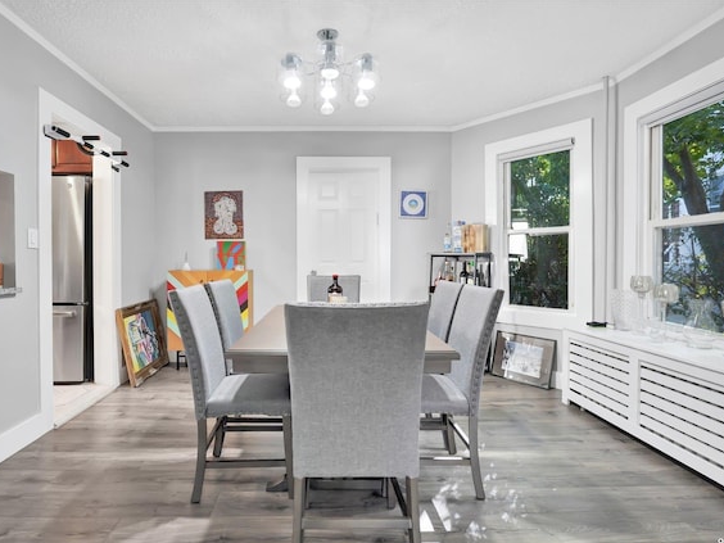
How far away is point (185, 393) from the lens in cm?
358

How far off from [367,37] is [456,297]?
66.7 inches

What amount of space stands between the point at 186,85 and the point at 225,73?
0.42m

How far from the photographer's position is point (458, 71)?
3.28 meters

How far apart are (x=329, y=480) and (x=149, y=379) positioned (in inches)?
101

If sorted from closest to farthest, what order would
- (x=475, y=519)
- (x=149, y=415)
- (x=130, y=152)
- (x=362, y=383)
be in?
1. (x=362, y=383)
2. (x=475, y=519)
3. (x=149, y=415)
4. (x=130, y=152)

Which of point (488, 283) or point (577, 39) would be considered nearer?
point (577, 39)

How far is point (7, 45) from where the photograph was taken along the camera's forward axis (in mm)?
2451

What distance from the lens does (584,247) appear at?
373 cm

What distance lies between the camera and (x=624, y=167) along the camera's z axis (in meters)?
3.38

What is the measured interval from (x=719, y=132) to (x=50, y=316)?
4.29m

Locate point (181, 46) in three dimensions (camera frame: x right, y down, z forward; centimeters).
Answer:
(-116, -145, 283)

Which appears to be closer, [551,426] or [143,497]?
[143,497]

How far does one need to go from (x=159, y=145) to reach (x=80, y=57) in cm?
161

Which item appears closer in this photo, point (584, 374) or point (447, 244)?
point (584, 374)

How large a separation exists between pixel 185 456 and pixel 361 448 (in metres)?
1.44

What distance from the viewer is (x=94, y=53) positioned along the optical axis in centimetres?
292

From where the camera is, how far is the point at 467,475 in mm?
2280

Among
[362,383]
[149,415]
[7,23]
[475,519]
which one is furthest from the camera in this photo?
[149,415]

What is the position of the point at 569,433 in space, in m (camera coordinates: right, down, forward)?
(1.31, 1.02, 2.83)

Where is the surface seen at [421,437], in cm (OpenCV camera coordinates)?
(37, 102, 274)

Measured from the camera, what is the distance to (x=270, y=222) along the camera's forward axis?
4.62m

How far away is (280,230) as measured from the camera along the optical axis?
4.62 m
